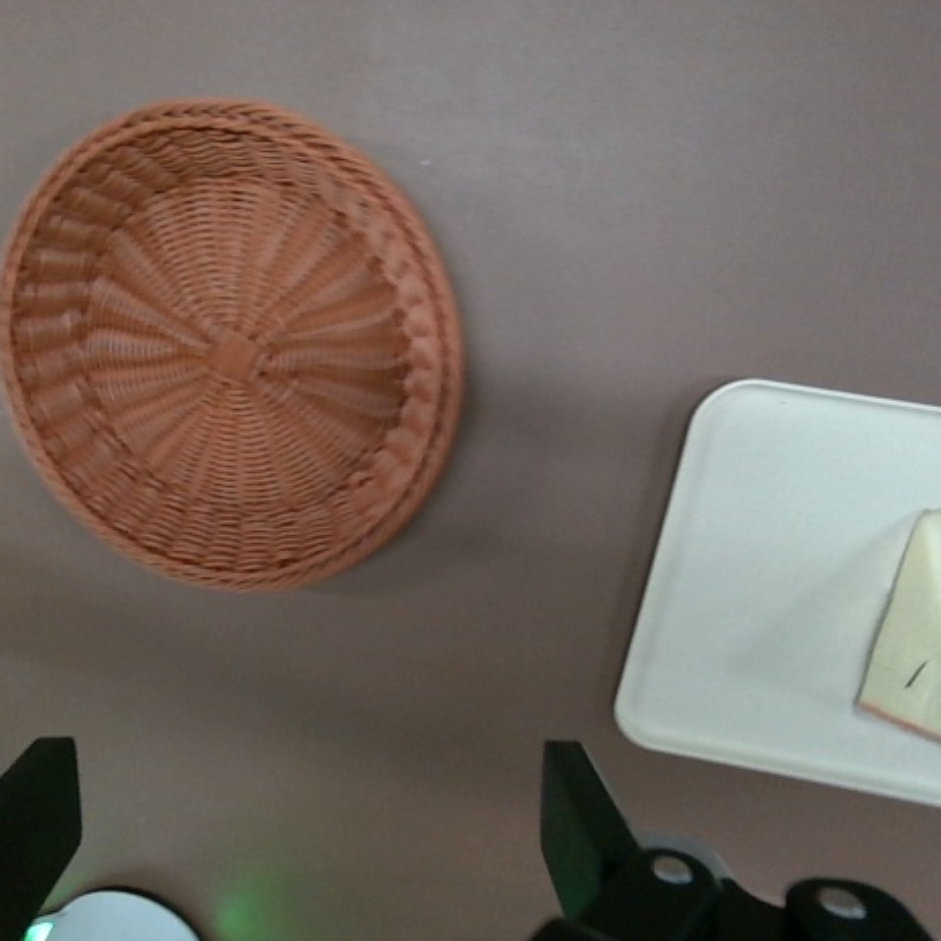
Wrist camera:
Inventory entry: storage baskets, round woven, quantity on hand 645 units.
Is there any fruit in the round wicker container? No, it is empty.
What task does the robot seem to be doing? It may be about to move an item between the white tray and the woven basket.
How far laterally do the gripper fingers have to travel to be aligned with the tray at pixel (757, 590)? Reply in plain English. Centering the tool tip on the tray at pixel (757, 590) calls for a sideways translation of 26.3 centimeters to the right.
How far does the arm still need to advance before the fingertips are even with the tray at pixel (757, 590)? Reply in plain English. The gripper's remaining advance to be level with the tray at pixel (757, 590) is 34.0 centimeters.
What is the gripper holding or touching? Nothing that can be seen.
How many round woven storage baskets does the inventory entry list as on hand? The entry lists 645 units on hand.
